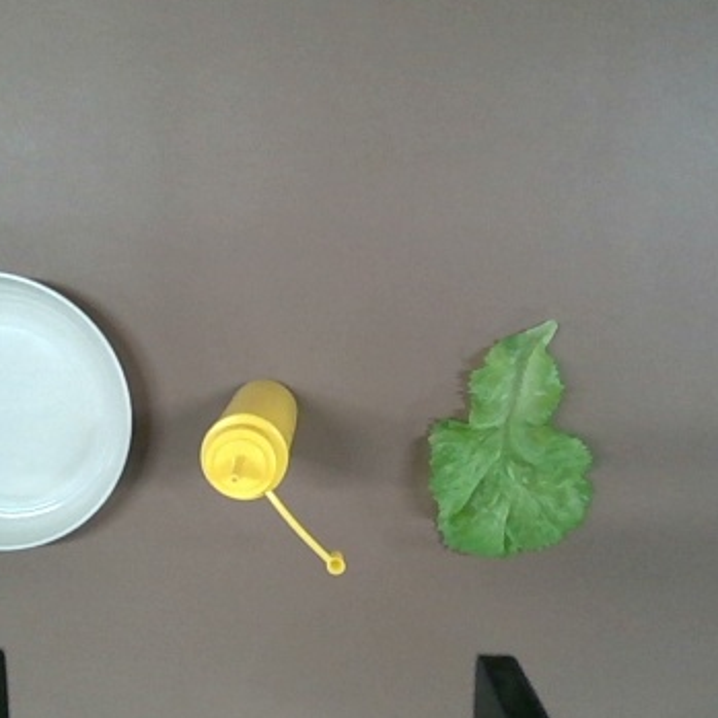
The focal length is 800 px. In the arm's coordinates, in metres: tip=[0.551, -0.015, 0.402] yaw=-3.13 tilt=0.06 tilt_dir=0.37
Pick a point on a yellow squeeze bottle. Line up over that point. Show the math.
Yellow squeeze bottle: pixel (249, 439)
Spot straight below the gripper: (310, 391)
Gap right in the image ≈ -0.027 m
Gap up in the image ≈ -0.004 m
Image right, in the arm's axes = (cos(yaw), sin(yaw)) = (cos(-3.13), sin(-3.13)) = (-1.000, -0.012)
Image up, in the arm's axes = (-sin(yaw), cos(yaw)) = (0.012, -1.000)
Move = gap right · image right + gap up · image up = -0.027 · (-1.000, -0.012) + (-0.004) · (0.012, -1.000) = (0.027, 0.004) m
New position = tip + move = (0.551, -0.015) + (0.027, 0.004) = (0.578, -0.011) m
Distance to move = √(0.027² + 0.004²) = 0.027 m
Already lined up (within 0.02 m)? 0.027 ≥ 0.02, so no
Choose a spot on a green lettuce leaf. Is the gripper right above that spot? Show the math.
Green lettuce leaf: pixel (511, 453)
Spot straight below the gripper: (310, 391)
Gap right in the image ≈ 0.138 m
Gap up in the image ≈ -0.042 m
Image right, in the arm's axes = (cos(yaw), sin(yaw)) = (cos(-3.13), sin(-3.13)) = (-1.000, -0.012)
Image up, in the arm's axes = (-sin(yaw), cos(yaw)) = (0.012, -1.000)
Move = gap right · image right + gap up · image up = 0.138 · (-1.000, -0.012) + (-0.042) · (0.012, -1.000) = (-0.139, 0.040) m
New position = tip + move = (0.551, -0.015) + (-0.139, 0.040) = (0.412, 0.025) m
Distance to move = √((-0.139)² + 0.040²) = 0.145 m
Lined up (within 0.02 m)? 0.145 ≥ 0.02, so no
